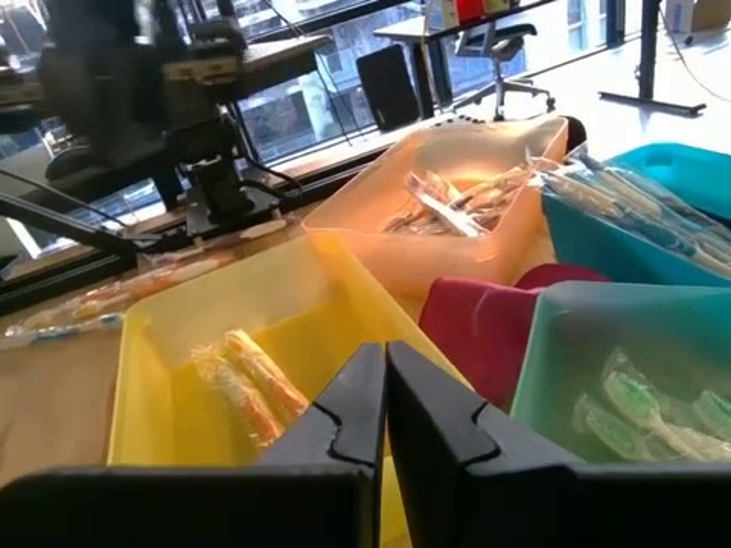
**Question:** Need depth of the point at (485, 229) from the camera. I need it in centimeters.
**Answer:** 43.4 centimeters

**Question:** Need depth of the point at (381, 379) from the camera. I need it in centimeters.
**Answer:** 8.3 centimeters

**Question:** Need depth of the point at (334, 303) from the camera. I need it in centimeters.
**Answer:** 44.4 centimeters

